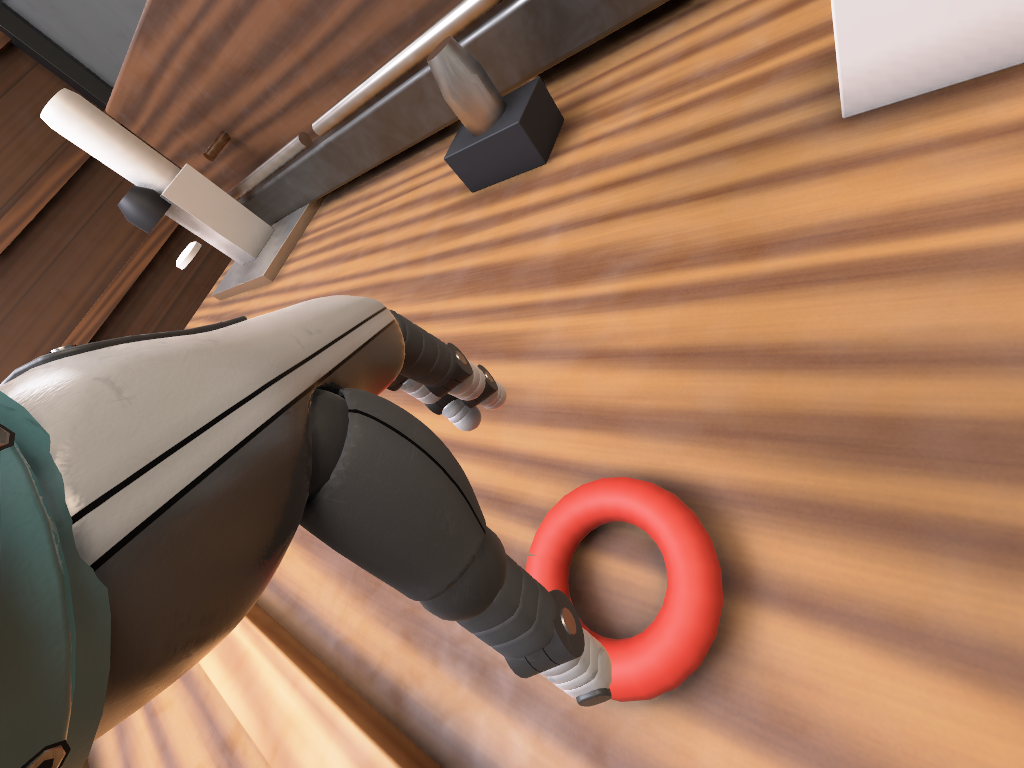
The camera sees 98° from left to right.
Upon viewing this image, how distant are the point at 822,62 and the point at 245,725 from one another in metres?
0.68

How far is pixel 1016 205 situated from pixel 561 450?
0.910 ft

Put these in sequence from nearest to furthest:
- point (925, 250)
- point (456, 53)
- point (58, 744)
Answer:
point (58, 744) → point (925, 250) → point (456, 53)

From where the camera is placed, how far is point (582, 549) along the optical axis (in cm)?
27.6

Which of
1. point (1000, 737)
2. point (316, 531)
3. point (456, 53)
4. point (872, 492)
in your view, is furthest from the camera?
point (456, 53)

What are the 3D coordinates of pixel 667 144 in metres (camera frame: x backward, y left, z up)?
(-0.418, -0.146, 0.224)

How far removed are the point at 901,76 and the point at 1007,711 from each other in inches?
13.45

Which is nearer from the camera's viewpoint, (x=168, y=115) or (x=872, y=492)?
(x=872, y=492)

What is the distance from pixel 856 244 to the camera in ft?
0.87

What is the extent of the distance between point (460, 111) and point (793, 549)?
0.54 metres

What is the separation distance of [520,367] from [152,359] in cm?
33.4

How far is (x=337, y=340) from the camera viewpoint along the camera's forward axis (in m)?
0.10

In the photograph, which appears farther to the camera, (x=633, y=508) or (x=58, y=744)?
(x=633, y=508)

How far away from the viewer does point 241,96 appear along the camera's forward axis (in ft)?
3.27

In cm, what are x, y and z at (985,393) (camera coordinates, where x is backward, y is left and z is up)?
(-19.9, -21.1, -0.4)

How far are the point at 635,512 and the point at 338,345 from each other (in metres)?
0.20

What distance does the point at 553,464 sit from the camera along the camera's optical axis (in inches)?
12.57

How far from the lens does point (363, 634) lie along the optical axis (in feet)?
1.14

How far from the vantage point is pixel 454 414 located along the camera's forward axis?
210 millimetres

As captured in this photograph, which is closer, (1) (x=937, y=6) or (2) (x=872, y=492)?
(2) (x=872, y=492)

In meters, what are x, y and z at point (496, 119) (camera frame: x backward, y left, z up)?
(-0.531, 0.018, 0.315)

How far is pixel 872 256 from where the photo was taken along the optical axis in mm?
258

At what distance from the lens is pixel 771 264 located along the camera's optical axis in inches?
11.56
